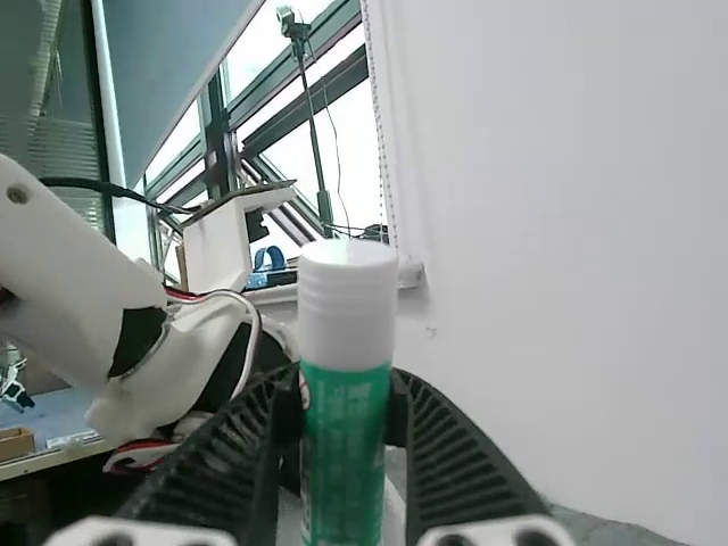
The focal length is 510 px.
the glue stick at [344, 364] depth from viewpoint (centimeters) = 11
the surface at [584, 21] depth from viewpoint (centimeters) = 48
the surface at [669, 264] depth from viewpoint (centimeters) = 43
the surface at [644, 510] depth from viewpoint (centimeters) = 45
the surface at [635, 276] depth from viewpoint (centimeters) = 46
the surface at [68, 130] depth from viewpoint (centimeters) = 284
estimated depth of the surface at [469, 39] (centimeters) = 59
the surface at [69, 107] depth estimate (centimeters) = 285
